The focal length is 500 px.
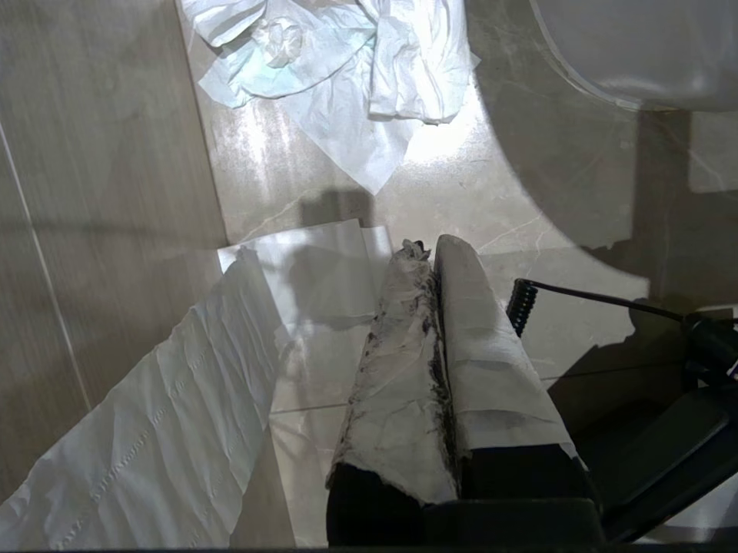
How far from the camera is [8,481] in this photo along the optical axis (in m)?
0.23

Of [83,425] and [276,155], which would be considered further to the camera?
[276,155]

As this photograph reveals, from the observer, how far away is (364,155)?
0.53 meters

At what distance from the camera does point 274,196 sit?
0.55m

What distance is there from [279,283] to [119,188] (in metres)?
0.24

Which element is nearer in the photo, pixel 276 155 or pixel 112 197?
pixel 112 197

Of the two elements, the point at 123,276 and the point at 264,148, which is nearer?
the point at 123,276

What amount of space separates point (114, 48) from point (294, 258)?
0.26 metres

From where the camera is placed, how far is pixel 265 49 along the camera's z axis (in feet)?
1.63

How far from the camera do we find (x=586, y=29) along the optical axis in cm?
43.1

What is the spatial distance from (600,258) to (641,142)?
130 mm

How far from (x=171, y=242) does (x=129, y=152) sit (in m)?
0.08

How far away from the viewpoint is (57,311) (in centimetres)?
28.2

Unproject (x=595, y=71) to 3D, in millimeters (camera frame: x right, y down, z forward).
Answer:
(223, -201, 477)

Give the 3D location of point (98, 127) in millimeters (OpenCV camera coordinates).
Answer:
(-185, -102, 345)

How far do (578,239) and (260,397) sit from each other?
1.268 feet

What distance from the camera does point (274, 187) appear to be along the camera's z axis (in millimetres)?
546

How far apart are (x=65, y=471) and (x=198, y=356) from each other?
0.391ft

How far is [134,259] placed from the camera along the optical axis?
36.9 cm

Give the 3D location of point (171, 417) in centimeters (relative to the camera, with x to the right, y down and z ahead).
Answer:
(-8.5, 6.1, 21.5)

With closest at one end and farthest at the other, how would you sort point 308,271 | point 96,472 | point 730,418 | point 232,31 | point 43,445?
point 96,472 → point 43,445 → point 730,418 → point 232,31 → point 308,271

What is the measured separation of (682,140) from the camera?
51.3 cm

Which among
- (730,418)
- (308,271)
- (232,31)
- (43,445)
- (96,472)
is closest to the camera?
(96,472)
